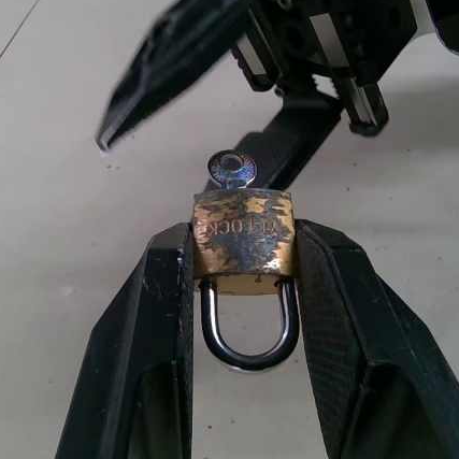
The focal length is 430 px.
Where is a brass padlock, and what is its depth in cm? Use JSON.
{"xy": [244, 255], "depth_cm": 9.1}
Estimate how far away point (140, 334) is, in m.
0.06
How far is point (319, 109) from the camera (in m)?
0.15
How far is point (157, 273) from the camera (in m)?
0.07
